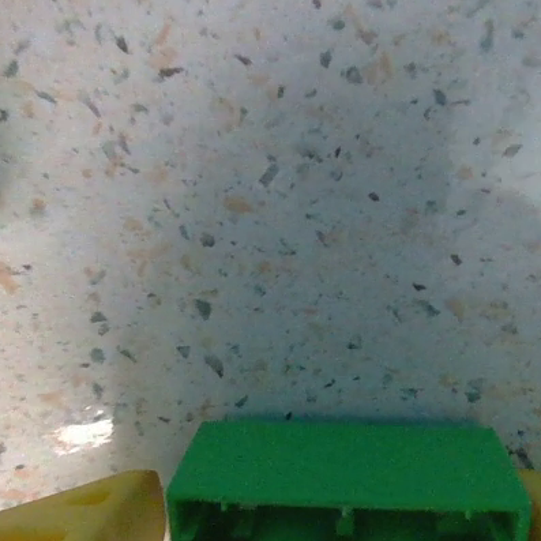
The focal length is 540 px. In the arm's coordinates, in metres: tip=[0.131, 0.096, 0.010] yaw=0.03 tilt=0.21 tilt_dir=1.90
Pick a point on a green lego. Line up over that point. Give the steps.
Green lego: at (305, 519)
Spot straight below the gripper: (326, 497)
Error right in the picture ≈ -0.002 m
Error up in the picture ≈ 0.007 m, after correcting for the viewing angle (in raw pixels, the point is below the landing spot)
Picture right, in the arm's axes = (cos(yaw), sin(yaw)) = (cos(0.03), sin(0.03)) = (1.000, 0.030)
Picture up, in the arm's axes = (-sin(yaw), cos(yaw)) = (-0.030, 1.000)
Move = error right × picture right + error up × picture up = -0.002 × (1.000, 0.030) + 0.007 × (-0.030, 1.000) = (-0.002, 0.007) m
New position = tip + move = (0.131, 0.096) + (-0.002, 0.007) = (0.129, 0.103) m
Length of the move = √((-0.002)² + 0.007²) = 0.007 m
Lined up to begin with (within 0.02 m)? 0.007 < 0.02, so yes
